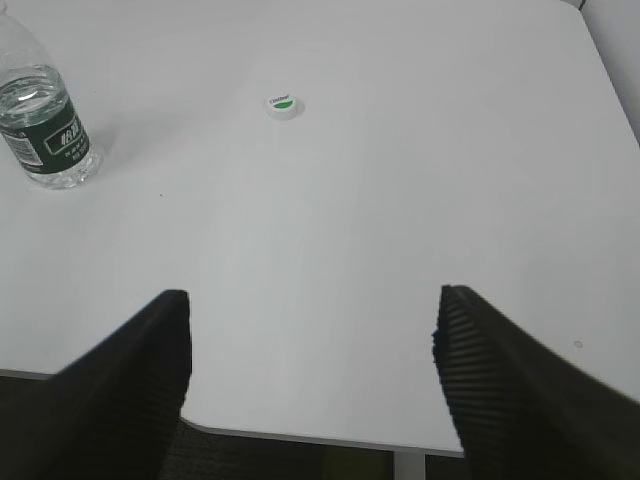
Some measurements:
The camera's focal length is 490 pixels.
Would a 70 cm advance of the TCP along its approach vector fall short of the bottle at column 43, row 119? Reply YES or NO.
NO.
Would a 80 cm advance of the TCP along its approach vector fall short of the cap at column 282, row 105? Reply YES or NO.
NO.
Relative to my fingertips, how far to the side is the cap at column 282, row 105? Use a full sentence.
In the left-right direction, the cap at column 282, row 105 is displaced from the claw by 2.8 cm to the left.
Need the left-right offset of the bottle at column 43, row 119 wrt the fingertips. Use a full sentence.
The side offset from the fingertips to the bottle at column 43, row 119 works out to 20.5 cm to the left.
